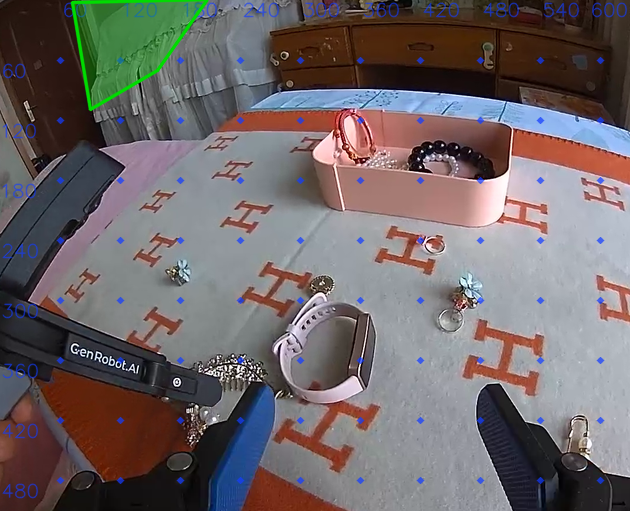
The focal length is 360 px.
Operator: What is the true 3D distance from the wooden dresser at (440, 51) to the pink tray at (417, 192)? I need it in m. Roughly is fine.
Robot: 0.97 metres.
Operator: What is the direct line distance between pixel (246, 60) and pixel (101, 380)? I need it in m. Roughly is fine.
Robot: 1.49 metres.
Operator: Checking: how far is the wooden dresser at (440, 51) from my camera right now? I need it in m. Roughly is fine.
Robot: 0.98 metres.
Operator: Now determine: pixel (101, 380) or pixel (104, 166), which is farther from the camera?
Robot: Pixel (104, 166).
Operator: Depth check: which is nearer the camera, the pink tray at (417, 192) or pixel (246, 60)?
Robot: The pink tray at (417, 192).
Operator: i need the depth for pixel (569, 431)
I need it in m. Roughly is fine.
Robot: 0.15 metres.
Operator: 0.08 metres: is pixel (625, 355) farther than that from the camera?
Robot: Yes.
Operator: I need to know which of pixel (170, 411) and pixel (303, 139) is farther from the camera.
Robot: Pixel (303, 139).
